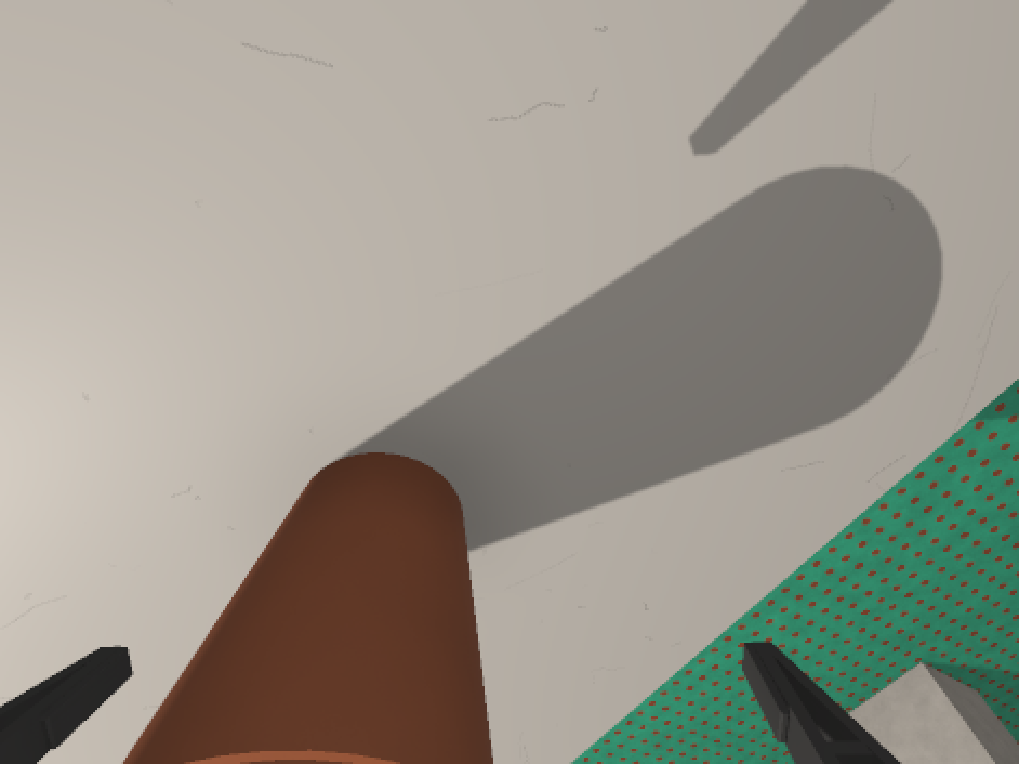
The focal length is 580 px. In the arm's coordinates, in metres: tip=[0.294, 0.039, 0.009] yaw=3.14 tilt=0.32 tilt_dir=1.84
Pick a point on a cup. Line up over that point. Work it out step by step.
Cup: pixel (329, 678)
Going straight down, the gripper lands at: (461, 382)
Gap right in the picture: about -0.024 m
Gap up in the picture: about -0.016 m
Picture right, in the arm's axes = (cos(yaw), sin(yaw)) = (cos(3.14), sin(3.14)) = (-1.000, 0.002)
Picture up, in the arm's axes = (-sin(yaw), cos(yaw)) = (-0.002, -1.000)
Move = gap right * picture right + gap up * picture up = -0.024 * (-1.000, 0.002) + (-0.016) * (-0.002, -1.000) = (0.024, 0.016) m
Target = tip + move = (0.294, 0.039) + (0.024, 0.016) = (0.318, 0.055) m
Length of the move = sqrt(0.024^2 + 0.016^2) = 0.029 m
Lined up already (within 0.02 m)? 0.029 >= 0.02, so no
